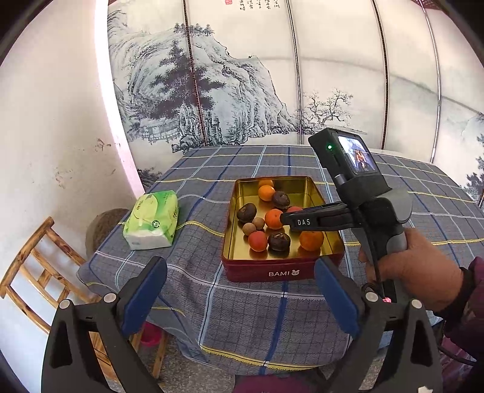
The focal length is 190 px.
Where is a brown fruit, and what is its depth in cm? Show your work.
Position in the image: (247, 212)
Endpoints: (239, 221), (255, 205)
Size in the image = √((255 - 239)² + (221 - 205)²) = 23 px
True size ≈ 4.2 cm
Depth = focal length · true size / size in the image = 190 · 4.2 / 23 = 34.7 cm
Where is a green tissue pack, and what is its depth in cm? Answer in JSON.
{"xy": [150, 227], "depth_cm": 31.8}
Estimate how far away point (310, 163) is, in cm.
58.8
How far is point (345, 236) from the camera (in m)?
0.308
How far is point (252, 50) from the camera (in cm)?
63.9
